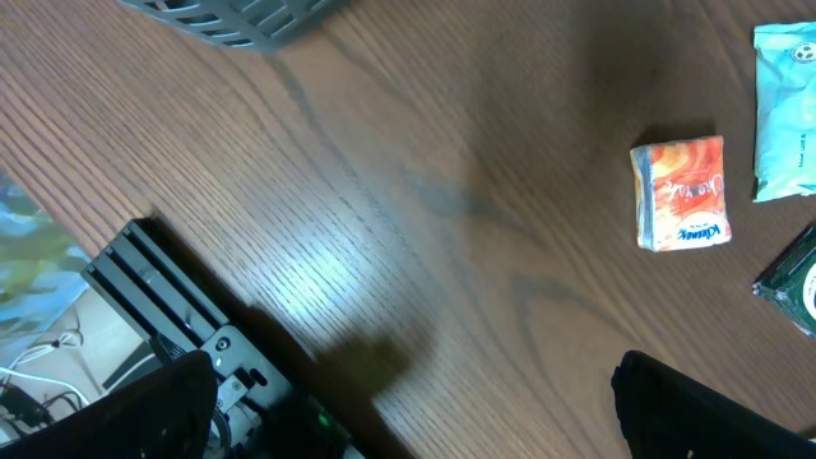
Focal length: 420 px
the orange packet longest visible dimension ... 7 cm.
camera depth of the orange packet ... 27 cm.
